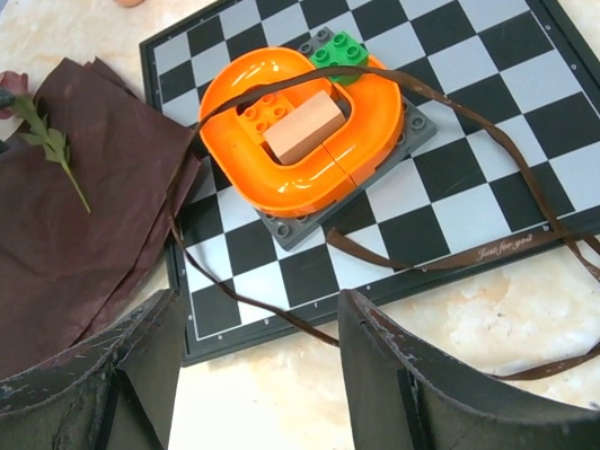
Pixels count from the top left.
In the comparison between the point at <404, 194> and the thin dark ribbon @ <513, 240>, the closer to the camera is the thin dark ribbon @ <513, 240>.
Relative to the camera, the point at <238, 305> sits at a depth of 33.4 centimeters.
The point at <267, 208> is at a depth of 31.9 centimeters.
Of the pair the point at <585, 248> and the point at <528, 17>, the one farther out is the point at <528, 17>.
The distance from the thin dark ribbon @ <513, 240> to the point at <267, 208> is 14.7 centimeters.
